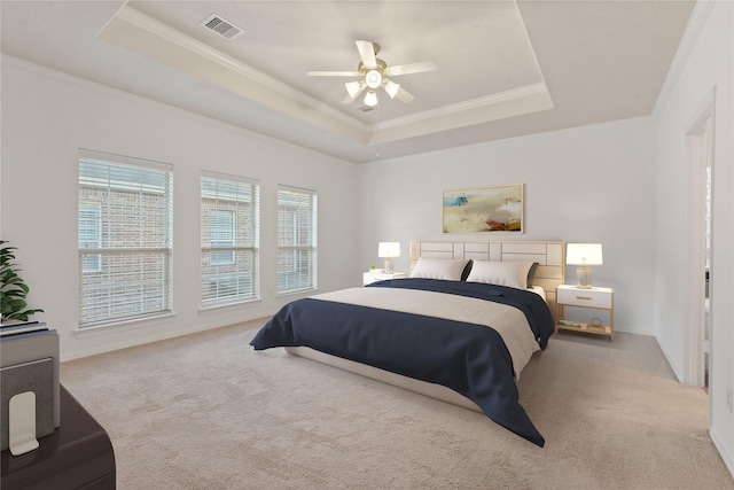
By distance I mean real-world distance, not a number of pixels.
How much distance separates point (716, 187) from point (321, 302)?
302cm

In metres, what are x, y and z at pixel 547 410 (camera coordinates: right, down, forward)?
(1.25, 1.14, 2.49)

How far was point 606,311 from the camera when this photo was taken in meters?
4.51

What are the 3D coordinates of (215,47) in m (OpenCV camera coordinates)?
(-1.41, -1.83, 3.35)

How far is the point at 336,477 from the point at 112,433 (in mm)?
1448

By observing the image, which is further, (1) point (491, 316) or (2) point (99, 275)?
(2) point (99, 275)

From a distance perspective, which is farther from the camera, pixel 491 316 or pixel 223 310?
pixel 223 310

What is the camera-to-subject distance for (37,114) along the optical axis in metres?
3.22

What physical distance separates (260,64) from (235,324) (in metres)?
3.20

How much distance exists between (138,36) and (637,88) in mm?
4562

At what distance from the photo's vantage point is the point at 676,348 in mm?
3230

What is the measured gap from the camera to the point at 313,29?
3008mm

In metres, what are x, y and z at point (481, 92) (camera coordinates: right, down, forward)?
(1.35, -1.81, 4.28)

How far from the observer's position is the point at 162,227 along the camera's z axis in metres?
4.19

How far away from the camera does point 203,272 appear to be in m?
4.56

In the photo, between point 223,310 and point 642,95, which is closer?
point 642,95

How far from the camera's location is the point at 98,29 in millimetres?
2691

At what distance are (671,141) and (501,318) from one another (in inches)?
98.9

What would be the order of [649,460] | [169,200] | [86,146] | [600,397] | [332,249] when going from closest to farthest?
[649,460] → [600,397] → [86,146] → [169,200] → [332,249]

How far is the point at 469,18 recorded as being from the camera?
287 cm

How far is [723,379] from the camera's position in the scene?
79.2 inches

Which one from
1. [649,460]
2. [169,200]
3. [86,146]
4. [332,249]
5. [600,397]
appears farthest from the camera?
[332,249]

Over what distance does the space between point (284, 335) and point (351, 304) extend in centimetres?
75
